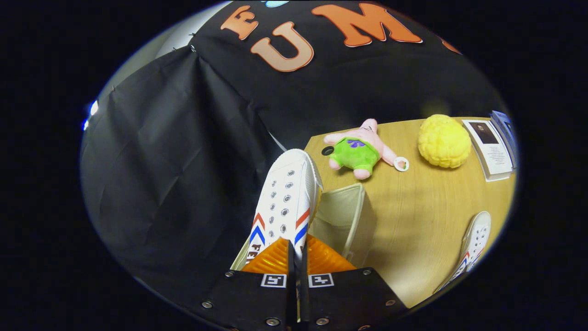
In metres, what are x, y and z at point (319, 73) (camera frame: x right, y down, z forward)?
(0.102, -0.543, 0.580)

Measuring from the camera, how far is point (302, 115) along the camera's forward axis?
0.843 m

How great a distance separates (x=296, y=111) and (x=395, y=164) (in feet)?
2.180

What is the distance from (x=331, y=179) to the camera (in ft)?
1.802

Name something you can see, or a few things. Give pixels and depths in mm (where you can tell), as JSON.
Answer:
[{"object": "booklet", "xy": [489, 147]}, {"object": "yellow knobbly ball", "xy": [444, 140]}, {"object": "wooden table", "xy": [422, 216], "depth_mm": 251}, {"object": "open cream storage box", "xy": [342, 214], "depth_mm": 289}, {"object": "white canvas shoe", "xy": [285, 197]}]

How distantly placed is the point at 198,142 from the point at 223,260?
0.823 m

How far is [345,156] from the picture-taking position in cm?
44.2

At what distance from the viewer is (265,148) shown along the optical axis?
1.020 metres

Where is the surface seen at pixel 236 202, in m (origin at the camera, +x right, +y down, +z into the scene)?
(-0.371, 0.216, 0.839)

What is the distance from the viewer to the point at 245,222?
858 millimetres

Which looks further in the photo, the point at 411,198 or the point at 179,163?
the point at 179,163

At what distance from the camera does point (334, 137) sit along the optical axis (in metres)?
0.508

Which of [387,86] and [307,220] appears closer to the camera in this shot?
[307,220]

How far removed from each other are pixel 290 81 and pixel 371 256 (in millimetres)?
908

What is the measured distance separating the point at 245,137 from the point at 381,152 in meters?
0.804

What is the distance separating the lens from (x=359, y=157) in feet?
1.364

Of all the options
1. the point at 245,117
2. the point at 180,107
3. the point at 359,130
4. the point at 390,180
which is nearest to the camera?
the point at 390,180

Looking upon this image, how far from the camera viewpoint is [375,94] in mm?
538
